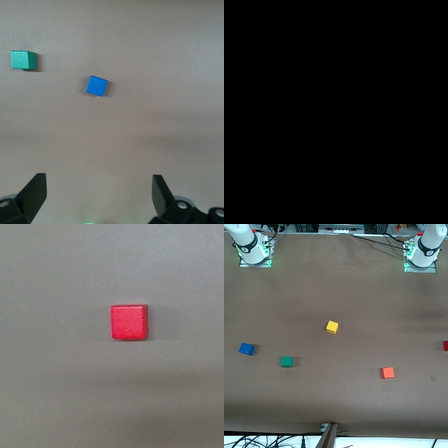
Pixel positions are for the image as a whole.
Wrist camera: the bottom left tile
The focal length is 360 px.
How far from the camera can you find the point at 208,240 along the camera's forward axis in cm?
54.5

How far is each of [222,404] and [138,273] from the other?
250 mm

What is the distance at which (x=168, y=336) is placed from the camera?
576 mm

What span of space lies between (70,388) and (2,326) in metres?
0.145

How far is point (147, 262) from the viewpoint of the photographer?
0.568 metres

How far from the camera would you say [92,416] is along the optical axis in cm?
61.9

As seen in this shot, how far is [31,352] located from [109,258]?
198 millimetres

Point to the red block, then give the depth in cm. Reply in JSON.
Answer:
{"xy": [128, 321], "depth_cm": 54.1}

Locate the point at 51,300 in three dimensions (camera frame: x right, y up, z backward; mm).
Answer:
(-92, 55, -607)

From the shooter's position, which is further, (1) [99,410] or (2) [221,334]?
(1) [99,410]

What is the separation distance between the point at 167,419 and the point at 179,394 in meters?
0.047

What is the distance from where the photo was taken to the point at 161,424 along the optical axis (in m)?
0.596

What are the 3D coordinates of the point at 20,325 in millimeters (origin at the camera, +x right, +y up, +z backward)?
(-142, 15, -622)

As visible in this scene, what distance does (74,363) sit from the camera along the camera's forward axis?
61.2 cm

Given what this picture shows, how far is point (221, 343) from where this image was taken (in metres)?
0.560

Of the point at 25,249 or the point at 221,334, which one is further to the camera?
the point at 25,249

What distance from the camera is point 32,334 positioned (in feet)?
2.034
